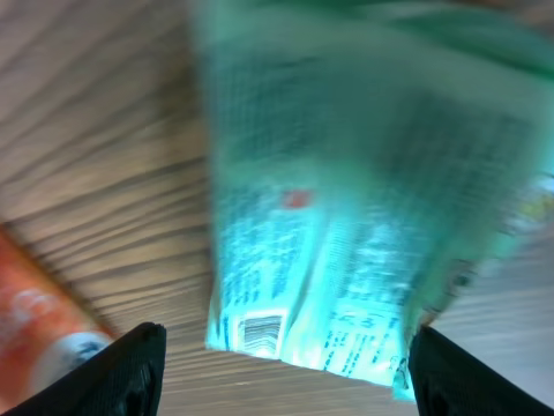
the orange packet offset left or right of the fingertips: left 9.5 cm
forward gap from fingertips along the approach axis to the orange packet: 2.5 cm
